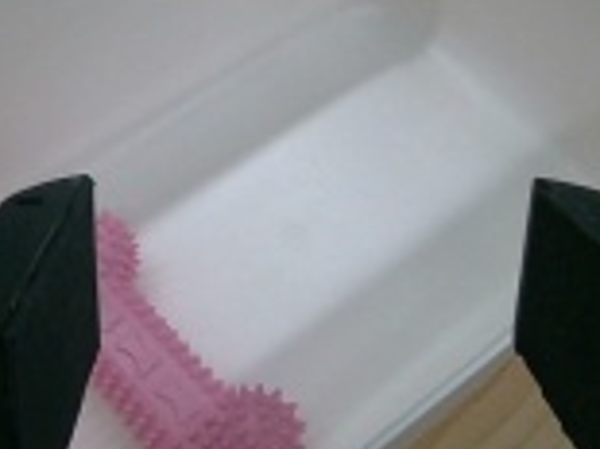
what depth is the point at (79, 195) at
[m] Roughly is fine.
0.09
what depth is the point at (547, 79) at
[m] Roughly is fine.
0.36
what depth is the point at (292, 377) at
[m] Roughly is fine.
0.30
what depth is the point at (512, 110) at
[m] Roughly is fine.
0.37
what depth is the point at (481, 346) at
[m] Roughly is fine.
0.32
